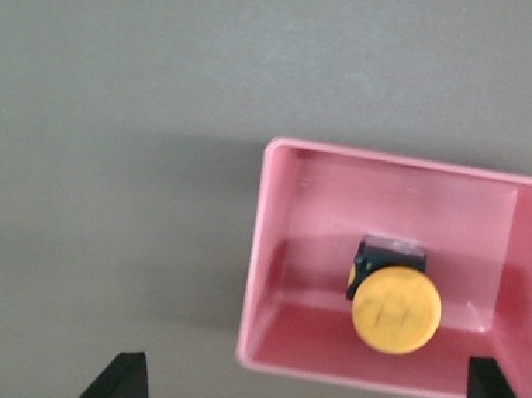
TCP delta to the pink bin seen at (268, 253):
left: 1 in, up: 0 in, forward: 4 in
